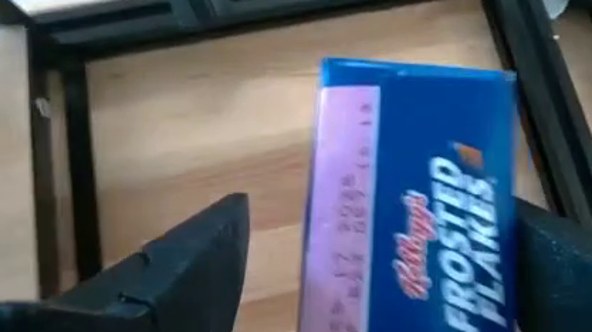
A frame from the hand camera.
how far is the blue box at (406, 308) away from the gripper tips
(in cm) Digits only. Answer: 2.9
